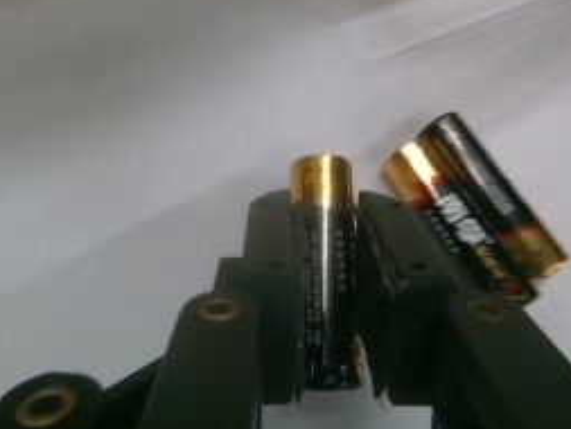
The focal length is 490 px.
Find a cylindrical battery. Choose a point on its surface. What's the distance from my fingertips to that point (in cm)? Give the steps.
Where the fingertips would meet: pixel (319, 235), depth ≈ 11.4 cm
Cylindrical battery: pixel (321, 193), depth ≈ 9.5 cm
Ahead = object depth - fingertip depth = 9.5 - 11.4 = -1.9 cm
Right of the fingertips ≈ -0.1 cm
Down from the fingertips ≈ -0.9 cm
Total distance = √(ahead² + right² + down²) = √((-1.9)² + (-0.1)² + (-0.9)²) = 2.1 cm
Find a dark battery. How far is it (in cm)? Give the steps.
Location: (416, 165)
Edges: (443, 241), (477, 215)
Span in pixels = √((477 - 443)² + (241 - 215)²) = 43 px
Actual span ≈ 1.1 cm
Depth = focal length · actual span / span in pixels = 490 · 1.1 / 43 = 12.5 cm
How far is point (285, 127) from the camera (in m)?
0.139
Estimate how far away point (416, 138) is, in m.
0.135
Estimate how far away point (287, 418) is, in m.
0.108
